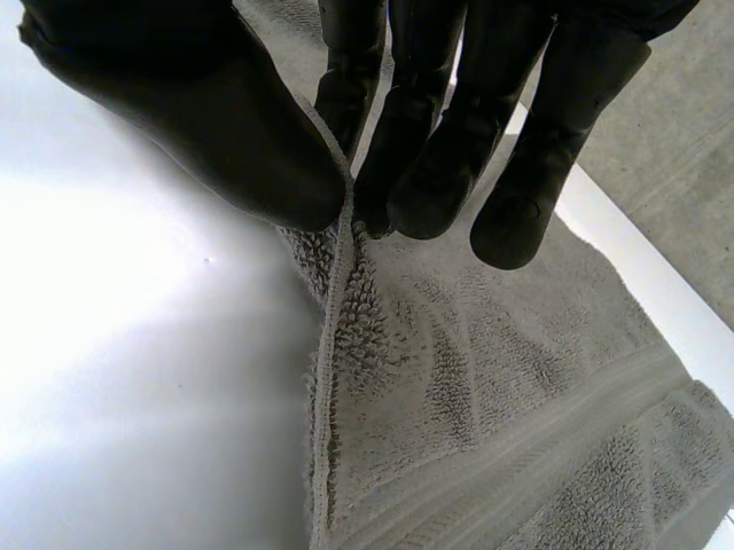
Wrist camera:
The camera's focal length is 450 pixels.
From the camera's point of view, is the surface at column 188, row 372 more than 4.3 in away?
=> yep
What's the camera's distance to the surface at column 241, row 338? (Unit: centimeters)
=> About 18.3 cm from the camera.
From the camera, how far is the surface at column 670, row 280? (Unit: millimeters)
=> Somewhere near 539 mm.
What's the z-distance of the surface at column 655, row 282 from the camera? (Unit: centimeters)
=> 50.9 cm or so.
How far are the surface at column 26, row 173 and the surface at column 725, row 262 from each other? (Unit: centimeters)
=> It comes to 66.5 cm.
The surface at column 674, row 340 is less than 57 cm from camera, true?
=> yep
